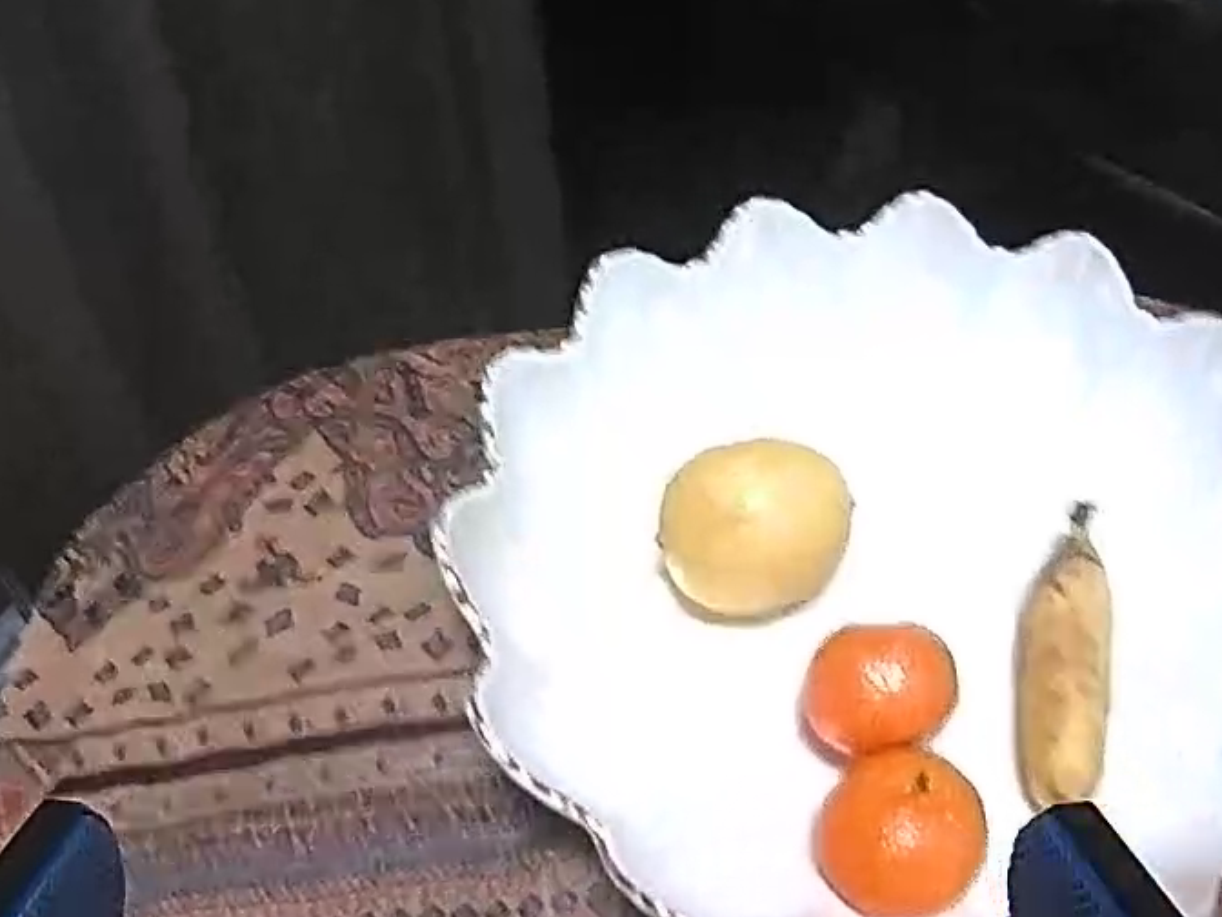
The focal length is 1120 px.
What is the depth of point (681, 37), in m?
0.551
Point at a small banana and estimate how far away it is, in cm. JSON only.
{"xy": [1066, 659], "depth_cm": 30.6}
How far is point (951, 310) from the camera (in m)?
0.390
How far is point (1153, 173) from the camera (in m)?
0.466
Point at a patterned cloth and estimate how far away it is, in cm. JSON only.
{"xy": [290, 719], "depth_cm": 35.2}
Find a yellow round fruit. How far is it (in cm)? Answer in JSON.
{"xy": [753, 528], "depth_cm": 32.6}
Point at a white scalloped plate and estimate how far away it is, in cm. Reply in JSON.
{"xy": [1181, 428], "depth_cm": 34.5}
